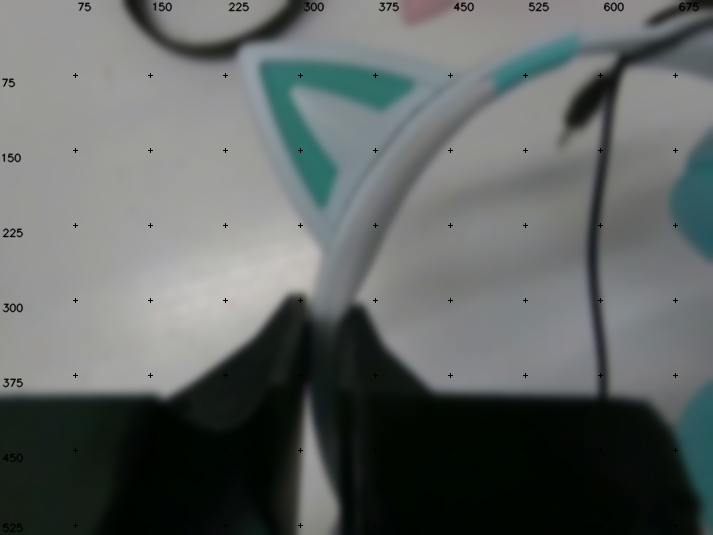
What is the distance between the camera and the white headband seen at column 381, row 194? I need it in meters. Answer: 0.125 m
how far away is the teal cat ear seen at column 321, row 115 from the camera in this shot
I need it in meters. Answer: 0.122 m
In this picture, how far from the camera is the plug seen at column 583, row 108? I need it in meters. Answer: 0.371 m
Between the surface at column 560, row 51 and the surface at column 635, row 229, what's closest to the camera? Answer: The surface at column 560, row 51
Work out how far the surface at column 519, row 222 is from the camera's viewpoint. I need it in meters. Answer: 0.373 m
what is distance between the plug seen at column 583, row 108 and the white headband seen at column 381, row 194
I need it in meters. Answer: 0.307 m
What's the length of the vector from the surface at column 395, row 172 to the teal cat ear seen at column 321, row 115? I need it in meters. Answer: 0.022 m
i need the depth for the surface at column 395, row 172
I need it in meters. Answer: 0.124 m
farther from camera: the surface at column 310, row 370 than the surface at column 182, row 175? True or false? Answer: False
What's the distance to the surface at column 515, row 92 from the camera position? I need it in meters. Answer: 0.374 m
